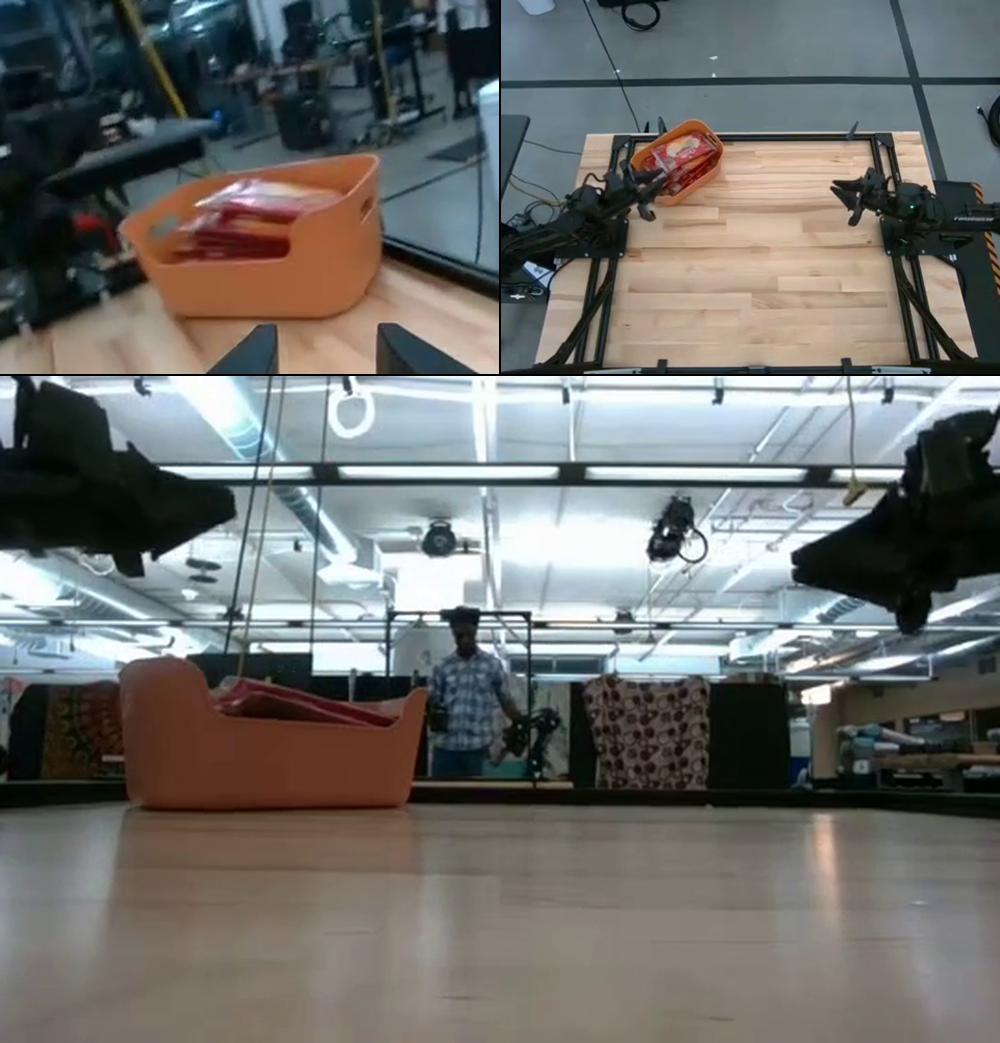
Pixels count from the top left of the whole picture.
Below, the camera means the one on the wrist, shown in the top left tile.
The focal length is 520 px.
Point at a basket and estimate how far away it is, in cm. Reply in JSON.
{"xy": [320, 275], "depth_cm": 49.0}
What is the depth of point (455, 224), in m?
2.658
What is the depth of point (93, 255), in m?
0.818
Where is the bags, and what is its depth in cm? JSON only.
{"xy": [248, 203], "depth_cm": 56.6}
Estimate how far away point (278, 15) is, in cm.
497.7
